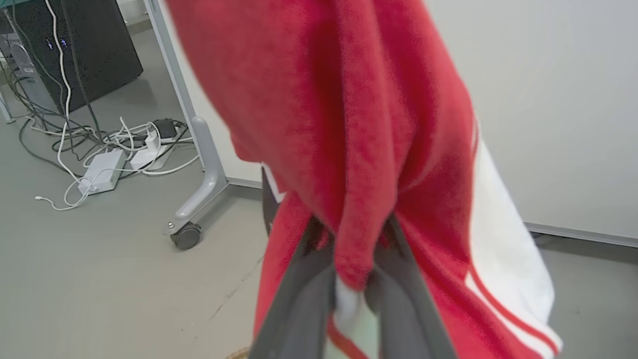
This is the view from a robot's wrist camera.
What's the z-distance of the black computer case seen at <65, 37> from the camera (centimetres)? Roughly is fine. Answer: The camera is 157 centimetres from the black computer case seen at <65, 37>.
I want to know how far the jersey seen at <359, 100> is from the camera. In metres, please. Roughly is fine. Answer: 0.07 metres.
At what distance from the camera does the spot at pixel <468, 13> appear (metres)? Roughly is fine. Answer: Its depth is about 0.53 metres.
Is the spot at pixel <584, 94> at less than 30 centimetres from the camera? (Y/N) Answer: N
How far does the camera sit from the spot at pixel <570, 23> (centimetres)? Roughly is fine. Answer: I'd say 48 centimetres.
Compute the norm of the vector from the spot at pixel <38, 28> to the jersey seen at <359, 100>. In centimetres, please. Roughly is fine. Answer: The distance is about 184 centimetres.
